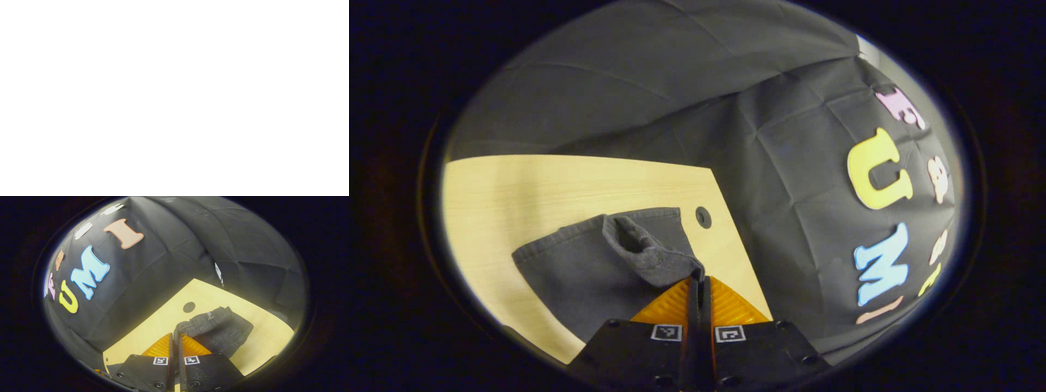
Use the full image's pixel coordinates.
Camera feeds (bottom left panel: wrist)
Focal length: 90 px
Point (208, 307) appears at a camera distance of 29.9 centimeters.
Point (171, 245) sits 44.8 centimeters from the camera.
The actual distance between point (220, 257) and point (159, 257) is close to 37.4 centimeters.
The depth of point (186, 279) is 61.7 centimeters.
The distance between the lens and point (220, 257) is 43.3 centimeters.
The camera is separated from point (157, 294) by 58.8 centimeters.
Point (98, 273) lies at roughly 36.1 centimeters from the camera.
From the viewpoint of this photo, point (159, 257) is 47.5 centimeters away.
